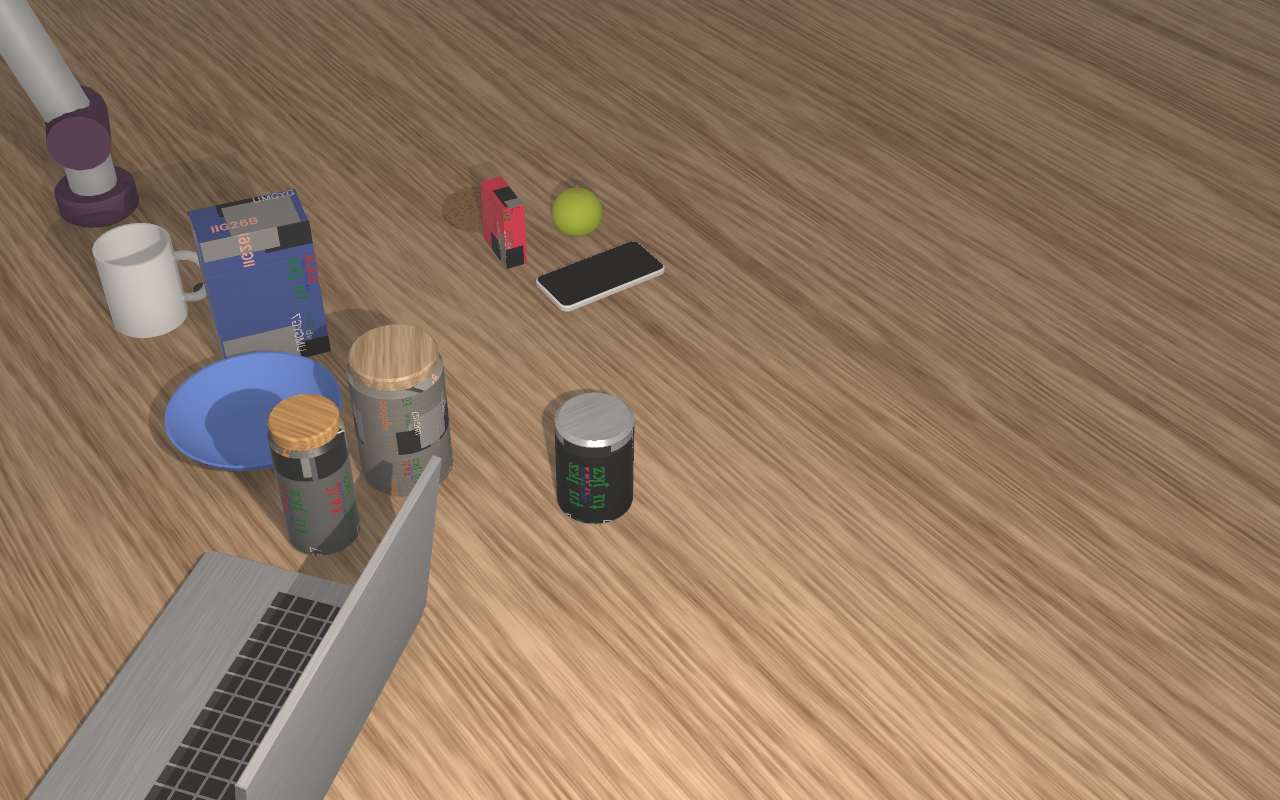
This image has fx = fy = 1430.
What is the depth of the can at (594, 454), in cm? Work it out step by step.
Physical span ~ 12.5 cm
Edge pixels: (594, 393), (594, 523)
Apparent span = 523 - 393 = 130 px
Depth = focal length * physical span / apparent span = 1430 * 12.5 / 130 = 137.5 cm
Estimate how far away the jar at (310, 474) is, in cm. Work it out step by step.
Physical span ~ 6.4 cm
Edge pixels: (277, 482), (350, 466)
Apparent span = sqrt((350 - 277)**2 + (482 - 466)**2) = 75 px
Depth = focal length * physical span / apparent span = 1430 * 6.4 / 75 = 122.0 cm
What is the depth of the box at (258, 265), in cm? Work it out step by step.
Physical span ~ 16.5 cm
Edge pixels: (244, 199), (276, 351)
Apparent span = sqrt((276 - 244)**2 + (351 - 199)**2) = 155 px
Depth = focal length * physical span / apparent span = 1430 * 16.5 / 155 = 152.2 cm
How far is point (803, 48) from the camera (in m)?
2.075
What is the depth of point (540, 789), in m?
1.147
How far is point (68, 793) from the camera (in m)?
1.123
